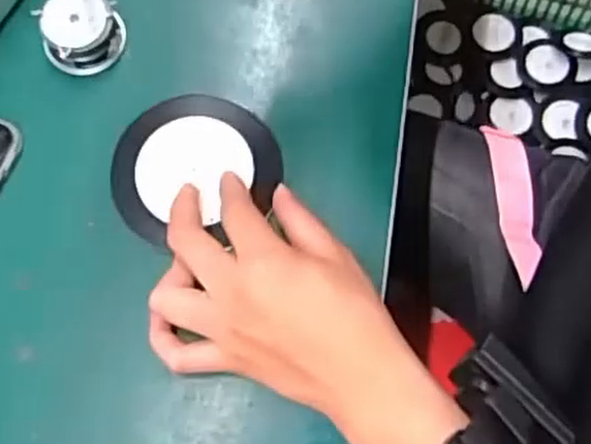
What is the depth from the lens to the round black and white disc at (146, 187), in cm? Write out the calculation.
Edge pixels: (110, 171), (283, 171)
Real size across the line of sight ≈ 10.4 cm
Apparent size = 283 - 110 = 173 px
Focal length ≈ 760 px
Depth = focal length · real size / apparent size = 760 · 10.4 / 173 = 45.7 cm
